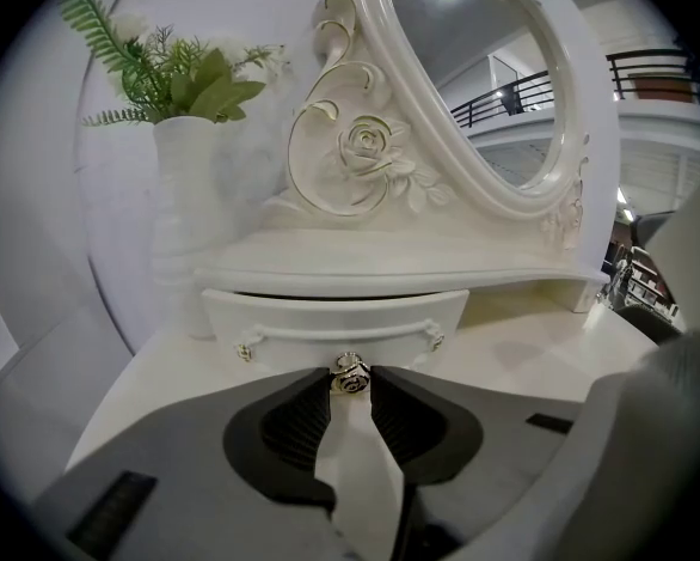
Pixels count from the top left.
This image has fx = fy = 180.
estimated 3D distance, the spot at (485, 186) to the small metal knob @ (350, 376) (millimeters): 281
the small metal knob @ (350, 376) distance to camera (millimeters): 99
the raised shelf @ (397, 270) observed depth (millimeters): 102
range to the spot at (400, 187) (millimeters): 201
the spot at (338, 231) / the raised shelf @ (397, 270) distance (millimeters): 129
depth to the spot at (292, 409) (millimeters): 63
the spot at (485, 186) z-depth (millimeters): 196
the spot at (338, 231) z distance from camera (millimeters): 211
